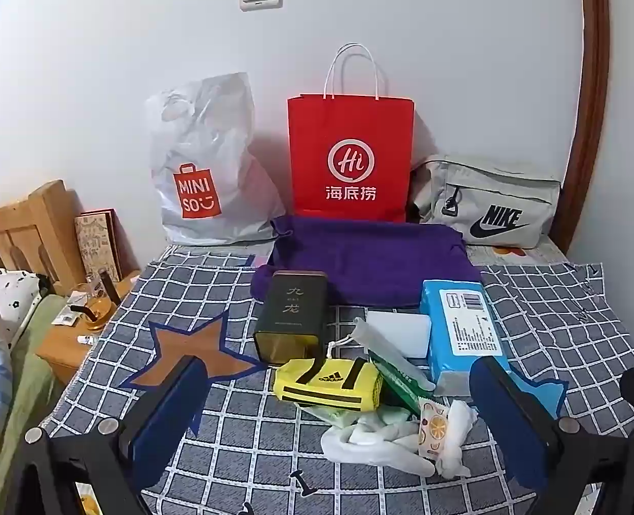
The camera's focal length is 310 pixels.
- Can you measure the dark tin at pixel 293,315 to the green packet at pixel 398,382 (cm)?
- About 14.3cm, straight-line.
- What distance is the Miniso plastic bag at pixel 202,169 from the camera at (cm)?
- 49.2cm, roughly.
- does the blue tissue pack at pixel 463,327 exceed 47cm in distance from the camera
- No.
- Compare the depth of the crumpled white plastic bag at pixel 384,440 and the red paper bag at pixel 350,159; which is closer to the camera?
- The crumpled white plastic bag is closest.
